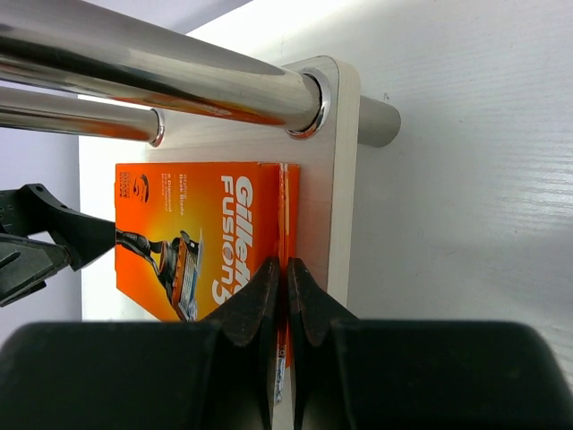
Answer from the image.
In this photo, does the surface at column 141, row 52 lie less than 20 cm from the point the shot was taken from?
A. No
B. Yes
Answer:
B. Yes
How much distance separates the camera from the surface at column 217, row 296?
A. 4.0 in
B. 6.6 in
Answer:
B. 6.6 in
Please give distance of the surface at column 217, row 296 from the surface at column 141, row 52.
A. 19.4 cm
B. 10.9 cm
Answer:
B. 10.9 cm
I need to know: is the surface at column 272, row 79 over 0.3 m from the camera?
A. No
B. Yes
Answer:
A. No
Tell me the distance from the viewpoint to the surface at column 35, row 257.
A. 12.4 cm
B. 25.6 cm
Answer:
B. 25.6 cm
